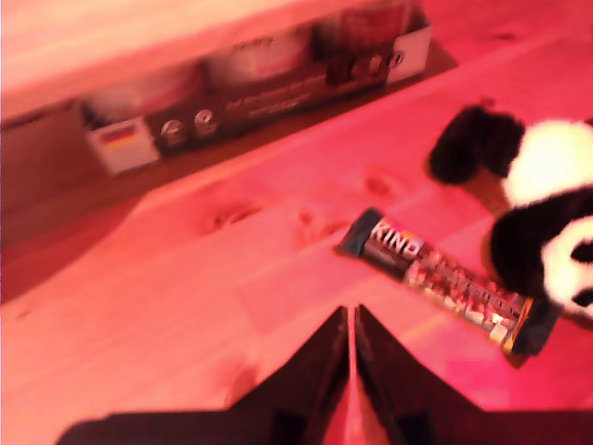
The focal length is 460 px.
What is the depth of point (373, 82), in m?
0.46
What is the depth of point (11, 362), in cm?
31.3
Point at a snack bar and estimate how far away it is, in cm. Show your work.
Location: (446, 282)
Edges: (355, 222), (545, 343)
Apparent size = sqrt((545 - 355)**2 + (343 - 222)**2) = 225 px
Actual size ~ 15.9 cm
Depth = focal length * actual size / apparent size = 460 * 15.9 / 225 = 32.5 cm
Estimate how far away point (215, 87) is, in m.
0.38
